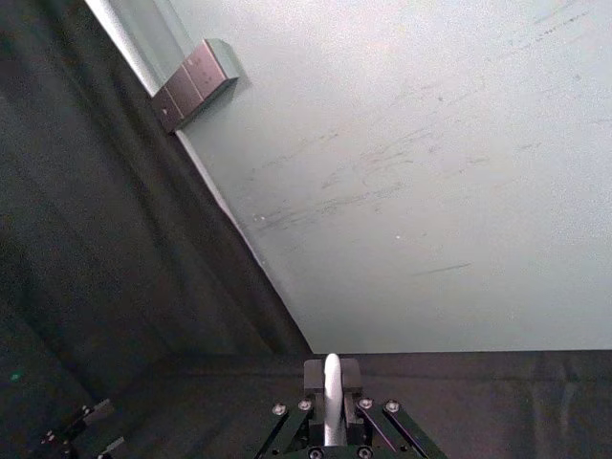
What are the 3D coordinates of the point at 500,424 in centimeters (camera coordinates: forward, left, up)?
(32.5, -17.0, -16.9)

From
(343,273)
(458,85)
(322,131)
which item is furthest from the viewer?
(343,273)

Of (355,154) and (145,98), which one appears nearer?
(355,154)

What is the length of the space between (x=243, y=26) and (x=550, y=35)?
0.526 metres

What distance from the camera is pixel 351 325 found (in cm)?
95.8

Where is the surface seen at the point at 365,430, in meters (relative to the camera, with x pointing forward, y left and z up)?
(0.126, -0.020, -0.068)

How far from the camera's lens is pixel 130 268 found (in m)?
0.924

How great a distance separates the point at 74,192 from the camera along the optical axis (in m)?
0.870

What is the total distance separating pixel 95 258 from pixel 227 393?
1.658 ft

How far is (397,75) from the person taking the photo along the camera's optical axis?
62.5 centimetres

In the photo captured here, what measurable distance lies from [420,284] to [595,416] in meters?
0.500

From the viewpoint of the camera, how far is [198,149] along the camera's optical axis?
96.9 cm

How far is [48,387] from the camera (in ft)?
2.612

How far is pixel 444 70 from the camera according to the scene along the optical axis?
1.920 feet

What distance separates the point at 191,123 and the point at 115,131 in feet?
0.607

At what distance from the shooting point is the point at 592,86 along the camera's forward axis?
0.501 m

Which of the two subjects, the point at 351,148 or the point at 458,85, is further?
the point at 351,148

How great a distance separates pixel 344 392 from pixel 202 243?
89.5 cm

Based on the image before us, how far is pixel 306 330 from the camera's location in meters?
1.066

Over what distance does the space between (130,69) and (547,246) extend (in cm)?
98.8

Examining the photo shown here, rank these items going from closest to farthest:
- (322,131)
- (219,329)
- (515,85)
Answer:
(515,85) < (322,131) < (219,329)

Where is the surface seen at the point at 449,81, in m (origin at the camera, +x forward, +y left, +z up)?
(0.588, -0.227, 0.233)

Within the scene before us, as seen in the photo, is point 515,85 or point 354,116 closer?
point 515,85
